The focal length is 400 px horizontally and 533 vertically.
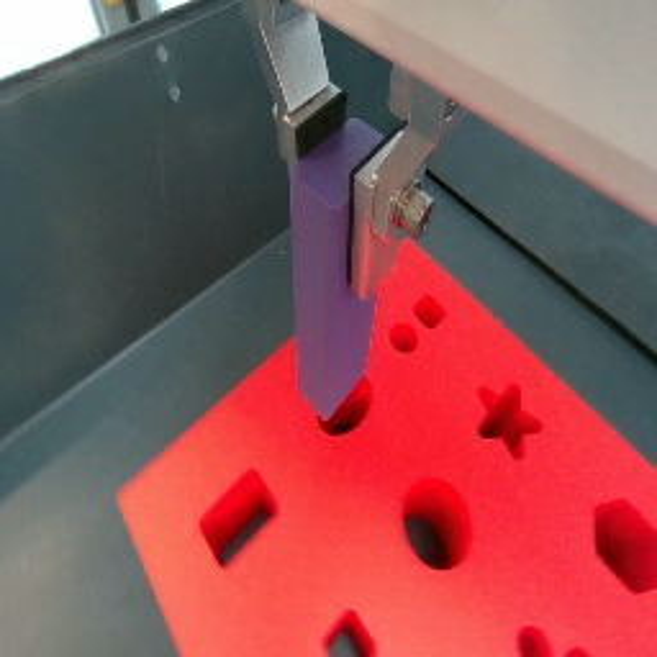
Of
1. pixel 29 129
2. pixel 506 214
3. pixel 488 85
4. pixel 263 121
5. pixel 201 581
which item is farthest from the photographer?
pixel 506 214

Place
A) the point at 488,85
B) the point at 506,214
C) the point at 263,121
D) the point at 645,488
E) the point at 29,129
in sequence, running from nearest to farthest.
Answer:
the point at 488,85
the point at 645,488
the point at 29,129
the point at 263,121
the point at 506,214

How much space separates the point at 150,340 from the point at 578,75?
1.020ft

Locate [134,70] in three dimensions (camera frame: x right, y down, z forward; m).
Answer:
(-0.120, -0.124, 0.255)

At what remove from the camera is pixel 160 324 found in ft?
1.05

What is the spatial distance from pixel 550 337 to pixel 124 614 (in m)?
0.33

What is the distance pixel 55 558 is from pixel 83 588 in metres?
0.03

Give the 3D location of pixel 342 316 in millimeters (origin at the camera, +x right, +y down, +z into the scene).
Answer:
(8, -3, 158)

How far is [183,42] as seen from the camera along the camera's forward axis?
266 mm

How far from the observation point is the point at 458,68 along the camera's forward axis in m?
0.07

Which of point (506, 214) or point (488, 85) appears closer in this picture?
point (488, 85)

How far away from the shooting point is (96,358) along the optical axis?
29.8 cm

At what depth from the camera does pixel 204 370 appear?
30.2 cm

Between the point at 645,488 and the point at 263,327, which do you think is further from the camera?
the point at 263,327

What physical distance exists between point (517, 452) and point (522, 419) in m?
0.02

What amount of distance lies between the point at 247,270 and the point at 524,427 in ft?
0.76

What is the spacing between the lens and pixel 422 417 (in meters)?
0.23

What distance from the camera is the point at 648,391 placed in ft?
0.97

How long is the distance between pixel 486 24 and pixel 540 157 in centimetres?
32.4

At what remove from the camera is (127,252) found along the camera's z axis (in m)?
0.29

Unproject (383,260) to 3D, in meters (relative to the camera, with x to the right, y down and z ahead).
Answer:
(0.021, -0.017, 0.136)

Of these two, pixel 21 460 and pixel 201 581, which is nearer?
pixel 201 581

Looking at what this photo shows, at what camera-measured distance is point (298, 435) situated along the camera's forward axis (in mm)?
225
